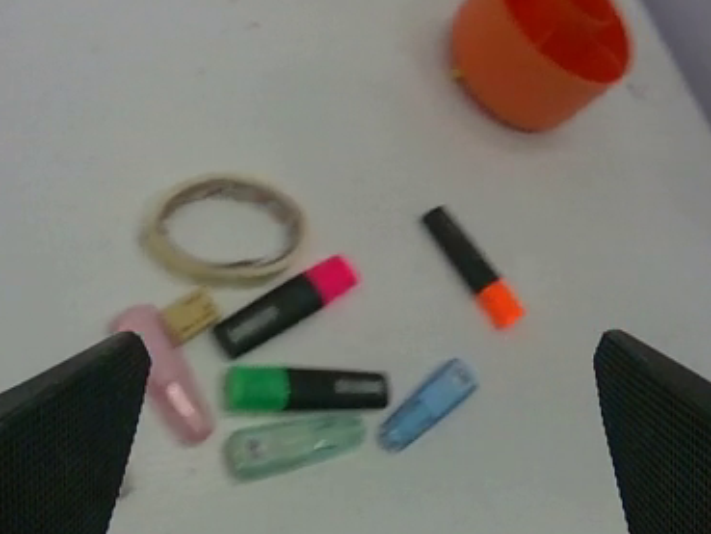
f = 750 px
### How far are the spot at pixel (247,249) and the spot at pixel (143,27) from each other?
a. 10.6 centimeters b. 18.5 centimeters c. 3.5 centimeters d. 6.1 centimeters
b. 18.5 centimeters

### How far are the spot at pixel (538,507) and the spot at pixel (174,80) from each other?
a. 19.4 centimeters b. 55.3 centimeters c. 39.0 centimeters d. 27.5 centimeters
c. 39.0 centimeters

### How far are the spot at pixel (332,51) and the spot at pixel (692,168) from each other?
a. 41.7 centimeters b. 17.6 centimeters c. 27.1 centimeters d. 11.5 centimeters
a. 41.7 centimeters

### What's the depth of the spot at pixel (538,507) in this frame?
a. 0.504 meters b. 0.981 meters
a. 0.504 meters

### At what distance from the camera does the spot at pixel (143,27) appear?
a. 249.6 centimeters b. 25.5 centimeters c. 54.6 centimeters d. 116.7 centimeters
c. 54.6 centimeters

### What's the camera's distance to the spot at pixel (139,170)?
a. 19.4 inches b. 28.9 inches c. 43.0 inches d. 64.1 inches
a. 19.4 inches

